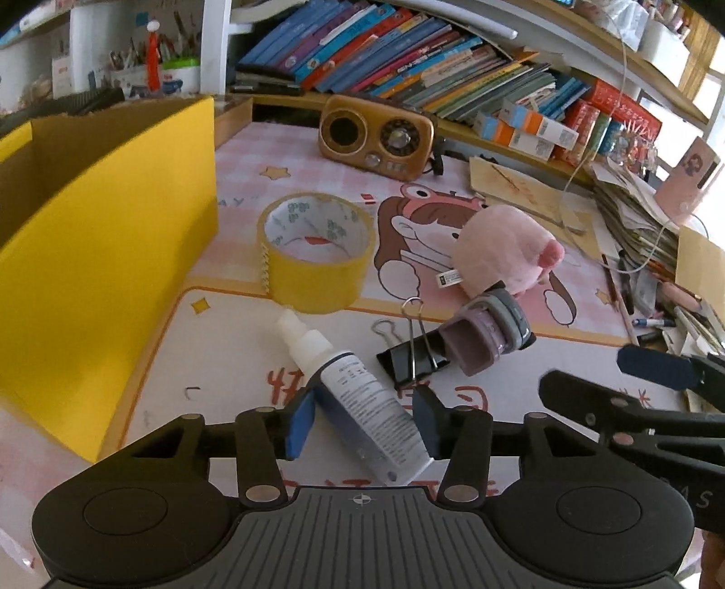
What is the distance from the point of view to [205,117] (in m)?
0.183

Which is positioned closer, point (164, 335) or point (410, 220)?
point (164, 335)

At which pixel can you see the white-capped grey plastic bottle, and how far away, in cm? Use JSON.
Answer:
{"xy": [363, 399], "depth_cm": 15.4}

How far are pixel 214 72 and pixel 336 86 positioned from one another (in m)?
0.217

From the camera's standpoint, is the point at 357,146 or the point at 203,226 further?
the point at 357,146

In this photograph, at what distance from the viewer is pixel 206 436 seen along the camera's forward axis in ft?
0.274

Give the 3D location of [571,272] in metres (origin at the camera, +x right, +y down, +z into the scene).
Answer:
(0.240, -0.047, 0.337)

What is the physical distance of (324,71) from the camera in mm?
479

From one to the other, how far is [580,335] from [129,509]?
333 millimetres

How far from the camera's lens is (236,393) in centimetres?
17.9

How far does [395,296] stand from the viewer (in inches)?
10.02

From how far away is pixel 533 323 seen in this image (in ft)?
0.870

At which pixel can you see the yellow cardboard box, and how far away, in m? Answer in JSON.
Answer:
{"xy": [104, 281], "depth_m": 0.130}

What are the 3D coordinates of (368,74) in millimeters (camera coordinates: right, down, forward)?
(8, -413, 480)

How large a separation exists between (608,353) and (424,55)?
524mm

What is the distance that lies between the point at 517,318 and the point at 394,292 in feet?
0.334

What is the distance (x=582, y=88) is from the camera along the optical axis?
1.401 ft

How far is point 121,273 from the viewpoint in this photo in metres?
0.143

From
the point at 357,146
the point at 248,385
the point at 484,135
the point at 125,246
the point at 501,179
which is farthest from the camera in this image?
the point at 484,135
